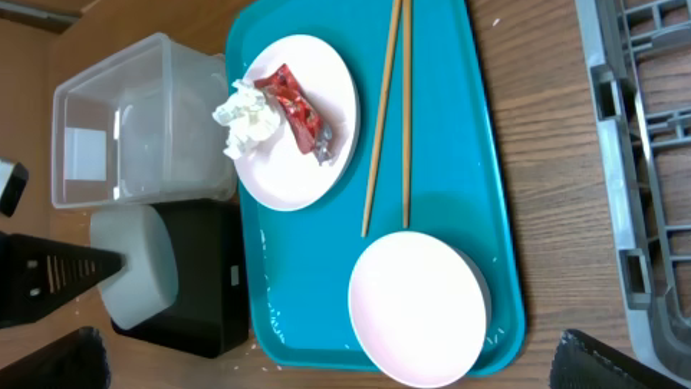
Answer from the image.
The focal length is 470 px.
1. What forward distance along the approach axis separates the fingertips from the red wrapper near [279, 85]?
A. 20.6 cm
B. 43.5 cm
B
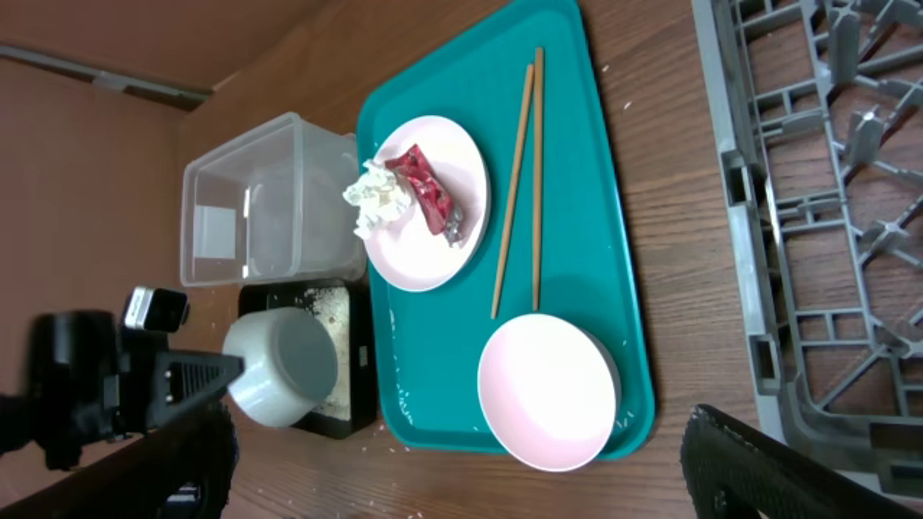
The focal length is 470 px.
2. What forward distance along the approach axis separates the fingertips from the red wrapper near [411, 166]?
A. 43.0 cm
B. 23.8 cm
A
